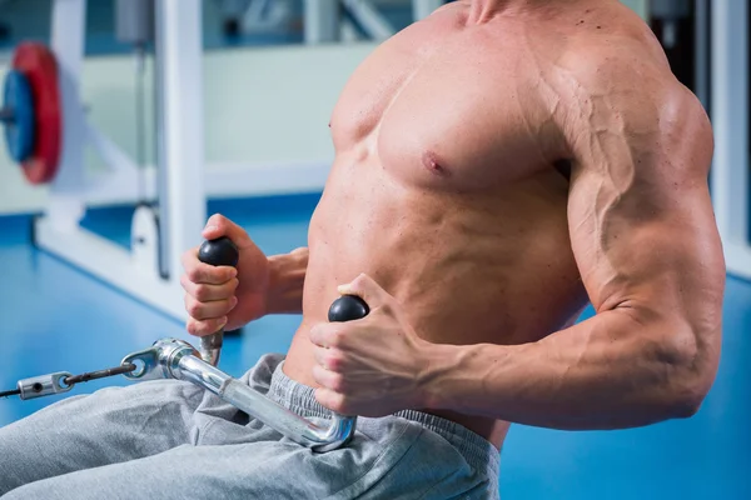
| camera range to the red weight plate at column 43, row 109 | 4.224 metres |
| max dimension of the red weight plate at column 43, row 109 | 0.340 metres |
